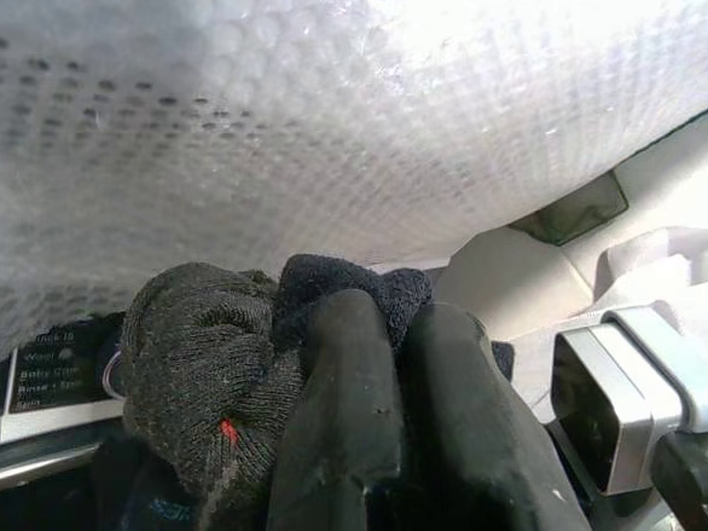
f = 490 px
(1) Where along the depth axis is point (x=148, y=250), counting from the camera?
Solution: Approximately 18.0 centimetres.
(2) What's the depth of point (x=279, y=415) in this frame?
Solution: Approximately 8.1 centimetres.
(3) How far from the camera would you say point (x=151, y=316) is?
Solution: Approximately 11.2 centimetres.
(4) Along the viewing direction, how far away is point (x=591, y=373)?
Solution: Approximately 12.8 centimetres.
